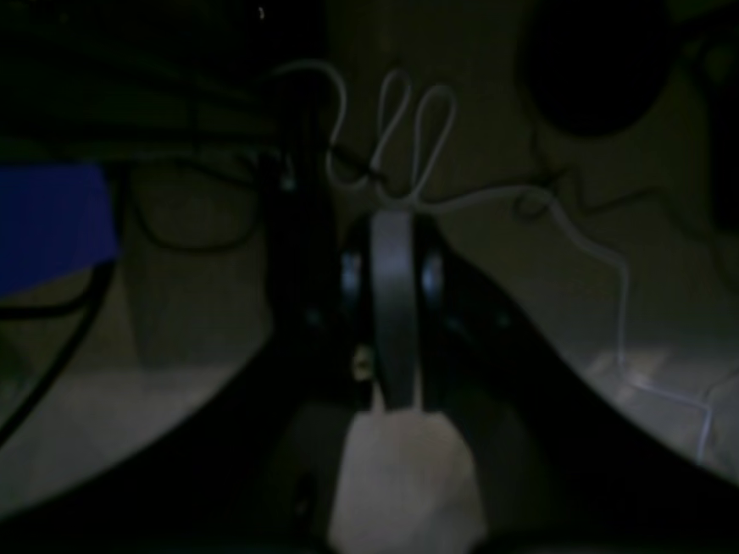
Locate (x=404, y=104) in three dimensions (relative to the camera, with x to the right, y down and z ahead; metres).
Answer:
(0.034, -0.162, 0.438)

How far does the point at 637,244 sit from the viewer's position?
0.488 meters

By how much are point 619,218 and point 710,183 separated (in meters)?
0.106

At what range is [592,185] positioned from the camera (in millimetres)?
466

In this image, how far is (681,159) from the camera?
0.463 meters

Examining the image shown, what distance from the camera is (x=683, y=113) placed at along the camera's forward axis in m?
0.449

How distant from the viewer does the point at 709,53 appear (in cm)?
43.4

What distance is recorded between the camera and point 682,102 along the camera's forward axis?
44.7cm

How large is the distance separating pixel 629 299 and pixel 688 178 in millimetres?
144

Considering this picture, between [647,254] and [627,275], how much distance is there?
0.102 feet

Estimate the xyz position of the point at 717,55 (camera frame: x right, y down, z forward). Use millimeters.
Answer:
(348, -222, 435)

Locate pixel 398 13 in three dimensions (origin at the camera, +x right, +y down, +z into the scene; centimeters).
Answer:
(2.7, -23.6, 41.8)

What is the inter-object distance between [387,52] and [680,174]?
33.1cm

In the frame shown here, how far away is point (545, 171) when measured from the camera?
459 mm

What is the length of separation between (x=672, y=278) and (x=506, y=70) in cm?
30.0

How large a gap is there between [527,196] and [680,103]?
0.182m

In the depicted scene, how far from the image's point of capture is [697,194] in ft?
1.554

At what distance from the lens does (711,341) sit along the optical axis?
521 millimetres
